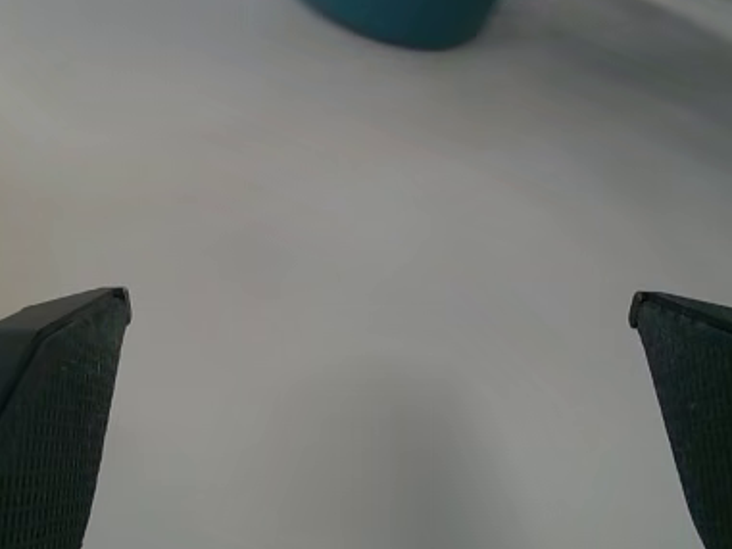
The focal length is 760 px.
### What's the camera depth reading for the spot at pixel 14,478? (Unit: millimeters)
Around 65mm.

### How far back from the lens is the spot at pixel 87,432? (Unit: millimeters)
Around 84mm.

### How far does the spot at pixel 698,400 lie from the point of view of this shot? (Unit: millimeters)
Around 90mm.

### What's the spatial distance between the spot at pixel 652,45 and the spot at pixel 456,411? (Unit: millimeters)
Around 214mm.

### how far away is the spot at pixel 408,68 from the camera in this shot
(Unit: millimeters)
Around 231mm.

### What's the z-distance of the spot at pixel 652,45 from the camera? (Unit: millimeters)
Around 295mm.

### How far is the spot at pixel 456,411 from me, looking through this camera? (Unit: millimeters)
Around 140mm.

